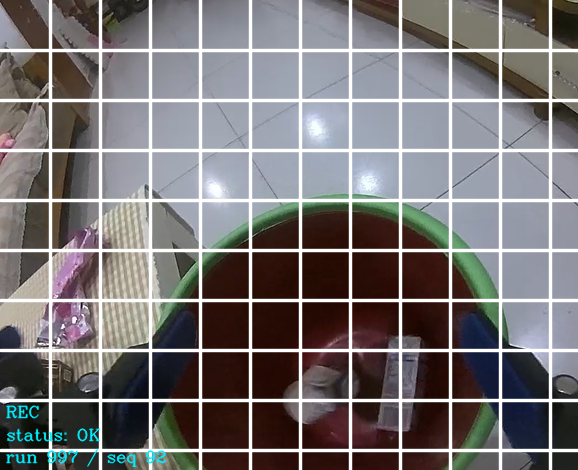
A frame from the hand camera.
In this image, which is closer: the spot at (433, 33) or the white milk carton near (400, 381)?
white milk carton near (400, 381)
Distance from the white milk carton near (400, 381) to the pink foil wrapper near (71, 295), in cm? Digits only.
38.5
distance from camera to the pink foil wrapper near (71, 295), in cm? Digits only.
33.0
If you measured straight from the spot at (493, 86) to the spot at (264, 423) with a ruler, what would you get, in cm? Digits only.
111.1
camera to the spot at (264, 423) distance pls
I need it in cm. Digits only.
29.5
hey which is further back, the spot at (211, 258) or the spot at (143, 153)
spot at (143, 153)
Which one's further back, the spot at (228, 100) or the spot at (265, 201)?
spot at (228, 100)
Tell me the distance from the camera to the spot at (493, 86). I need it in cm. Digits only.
87.1
